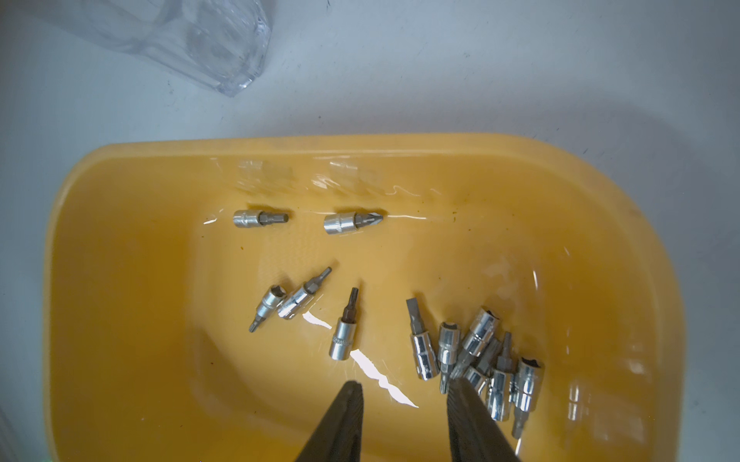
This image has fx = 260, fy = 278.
Which of the spot at column 244, row 277 and the spot at column 450, row 369 is at the greater distance from the camera?
The spot at column 244, row 277.
Is the spot at column 310, row 125 less than 31 centimeters out from the lens? (yes/no)
Yes.
does the spot at column 192, row 218 sit closer to the lens than the spot at column 564, row 28 does
(yes/no)
No.
In this picture, how far from the camera is the spot at column 432, row 318? A rough figure will do.
14 centimeters.
distance camera the spot at column 607, row 204
A rough figure will do.
7 centimeters.
In the actual world, the spot at column 244, row 277 is how far from the spot at column 310, row 125? A rough figure will do.
10 centimeters.
